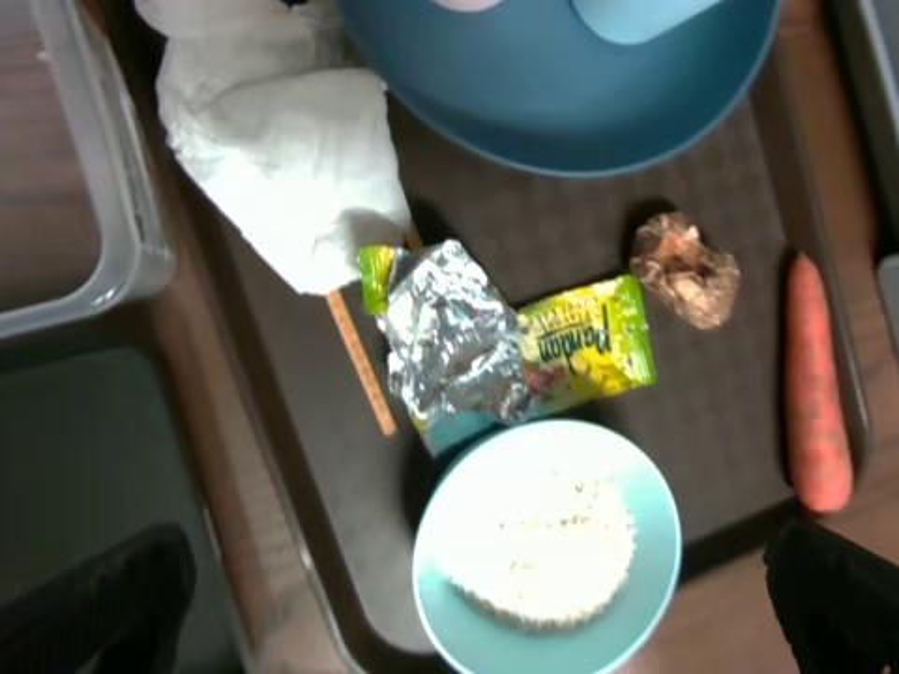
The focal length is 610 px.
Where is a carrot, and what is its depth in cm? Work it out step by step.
Location: (819, 446)
Edges: (791, 268), (827, 511)
Apparent size = sqrt((827 - 791)^2 + (511 - 268)^2) = 246 px
True size ≈ 12.8 cm
Distance from the camera = focal length * true size / apparent size = 610 * 12.8 / 246 = 31.7 cm
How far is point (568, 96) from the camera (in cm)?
29.6
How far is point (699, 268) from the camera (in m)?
0.30
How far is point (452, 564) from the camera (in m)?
0.29
